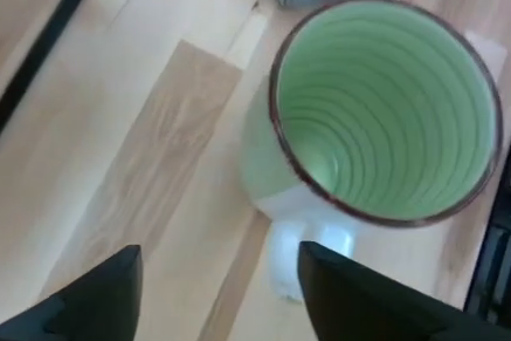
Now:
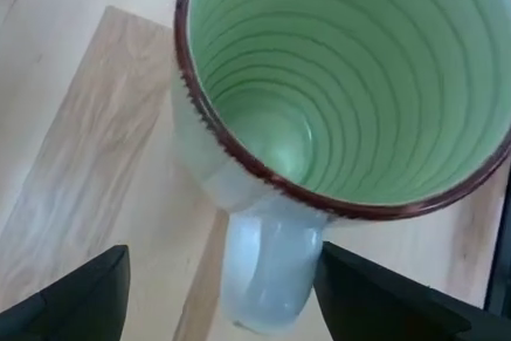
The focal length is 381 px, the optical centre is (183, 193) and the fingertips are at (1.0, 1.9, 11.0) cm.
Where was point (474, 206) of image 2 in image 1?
[460, 229]
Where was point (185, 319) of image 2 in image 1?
[219, 303]
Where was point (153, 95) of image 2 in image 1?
[211, 114]
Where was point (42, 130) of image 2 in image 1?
[122, 133]
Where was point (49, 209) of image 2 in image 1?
[123, 195]
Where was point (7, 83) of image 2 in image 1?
[96, 96]
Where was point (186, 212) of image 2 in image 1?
[230, 211]
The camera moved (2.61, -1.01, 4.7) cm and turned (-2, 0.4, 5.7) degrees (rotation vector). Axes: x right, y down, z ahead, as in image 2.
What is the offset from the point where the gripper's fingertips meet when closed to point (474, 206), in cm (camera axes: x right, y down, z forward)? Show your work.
Same point in image 1: (460, 229)
Lens distortion: small
With the camera's turn undone = (460, 229) rotated by (2, -0.4, -5.7) degrees = (457, 188)
Shift in y = 188 - 206 = -18 px
Pixels from centre = 188 - 193 = -5 px
Depth = (focal length × move down - pixels from centre × move ahead) / shift = (381 × (-1.01) - (-5) × 4.7) / (-18) = (-384.81 - (-23.5)) / (-18) = -361.31 / (-18) = 20.1 cm
Right of the camera ≈ 15.6 cm
Down from the camera ≈ 0.7 cm
From the fingertips = (right, down, depth) - fingertips = (15.6, 0.7, 20.1) - (1.0, 1.9, 11.0) = (14.6, -1.2, 9.1) cm
Between the fingers? no
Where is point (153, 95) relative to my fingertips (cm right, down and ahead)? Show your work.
Same point in image 1: (211, 114)
Lens distortion: small
With the camera's turn undone = (211, 114) rotated by (2, -0.4, -5.7) degrees = (200, 98)
Shift in x = 200 - 153 = 47 px
Pixels from centre = 200 - 183 = 17 px
Depth = (focal length × move right - pixels from centre × move ahead) / shift = (381 × 2.61 - 17 × 4.7) / 47 = (994.41 - 79.9) / 47 = 914.51 / 47 = 19.5 cm
Right of the camera = (x - centre x) × depth / focal length = (153 - 183) × 19.5 / 381 = -1.5 cm
Down from the camera = (y - centre y) × depth / focal length = (95 - 193) × 19.5 / 381 = -5.0 cm
From the fingertips = (right, down, depth) - fingertips = (-1.5, -5.0, 19.5) - (1.0, 1.9, 11.0) = (-2.5, -6.9, 8.5) cm
Between the fingers? no
